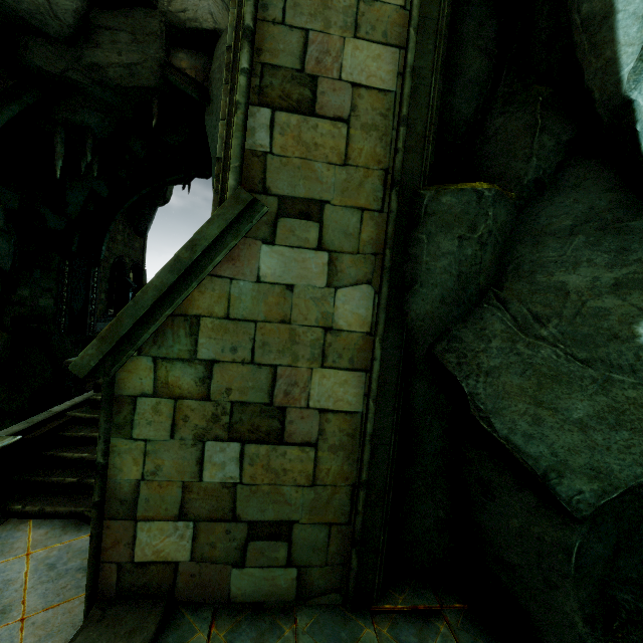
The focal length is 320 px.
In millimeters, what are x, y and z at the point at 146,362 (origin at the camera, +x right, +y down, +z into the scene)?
(-1680, 390, 3080)

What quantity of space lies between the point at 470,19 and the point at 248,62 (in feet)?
9.52

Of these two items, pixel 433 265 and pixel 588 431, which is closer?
pixel 588 431

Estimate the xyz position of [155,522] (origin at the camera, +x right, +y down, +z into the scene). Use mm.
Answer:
(-1634, 1980, 3160)

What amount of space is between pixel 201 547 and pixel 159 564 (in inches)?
16.8

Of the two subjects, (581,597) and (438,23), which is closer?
(581,597)

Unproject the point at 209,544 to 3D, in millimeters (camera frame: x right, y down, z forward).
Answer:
(-1128, 2240, 3236)

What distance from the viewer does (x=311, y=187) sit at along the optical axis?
10.5 feet

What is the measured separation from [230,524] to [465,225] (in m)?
3.75

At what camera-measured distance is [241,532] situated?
3.27 meters

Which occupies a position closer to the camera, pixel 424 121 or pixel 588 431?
pixel 588 431

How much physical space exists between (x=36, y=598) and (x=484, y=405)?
5616 mm

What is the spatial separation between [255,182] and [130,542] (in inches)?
146

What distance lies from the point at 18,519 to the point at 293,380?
5.52m

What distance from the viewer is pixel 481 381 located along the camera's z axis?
2867 millimetres

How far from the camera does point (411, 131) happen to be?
128 inches

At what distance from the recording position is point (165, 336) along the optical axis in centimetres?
309

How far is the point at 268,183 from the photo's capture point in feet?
10.3

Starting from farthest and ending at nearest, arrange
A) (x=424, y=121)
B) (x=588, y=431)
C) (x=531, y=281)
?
(x=424, y=121)
(x=531, y=281)
(x=588, y=431)

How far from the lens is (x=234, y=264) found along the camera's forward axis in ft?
10.3

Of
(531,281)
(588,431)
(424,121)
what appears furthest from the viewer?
(424,121)

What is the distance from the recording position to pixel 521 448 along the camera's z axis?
2.55 metres

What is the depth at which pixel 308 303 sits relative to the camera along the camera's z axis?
3244 millimetres
